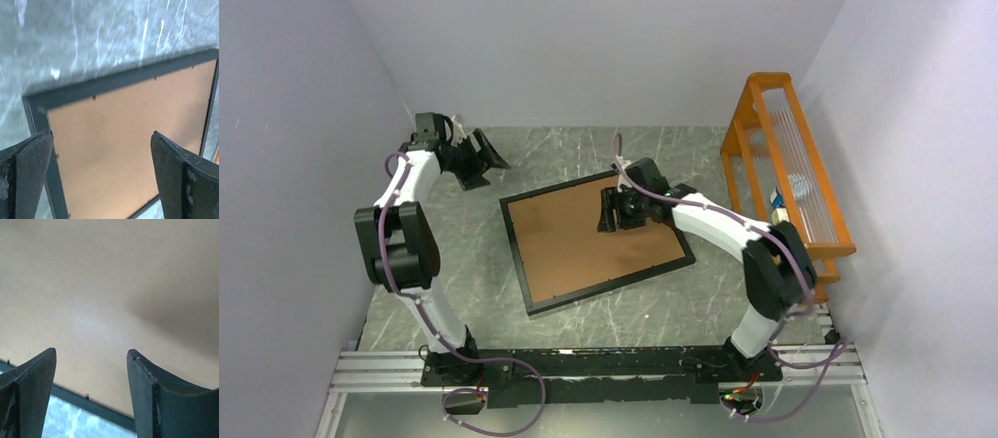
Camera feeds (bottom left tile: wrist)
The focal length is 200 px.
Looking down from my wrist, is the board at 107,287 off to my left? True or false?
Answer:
False
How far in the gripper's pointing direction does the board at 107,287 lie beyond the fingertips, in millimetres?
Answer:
89 mm
